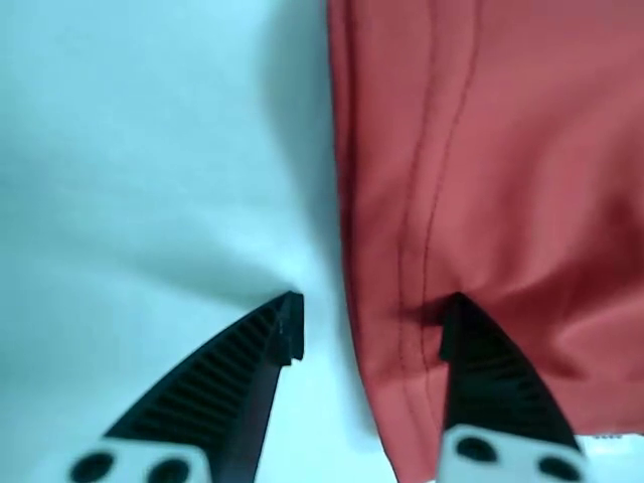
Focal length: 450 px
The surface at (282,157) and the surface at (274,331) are 43 mm apart.
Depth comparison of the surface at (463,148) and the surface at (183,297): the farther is the surface at (183,297).
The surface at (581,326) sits 129 mm from the camera.
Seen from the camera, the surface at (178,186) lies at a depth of 114 mm.
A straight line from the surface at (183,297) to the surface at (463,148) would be 88 mm long.
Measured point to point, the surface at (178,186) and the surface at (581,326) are 117 mm apart.
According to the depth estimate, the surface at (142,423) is 83 mm from the camera.
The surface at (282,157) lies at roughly 111 mm from the camera.
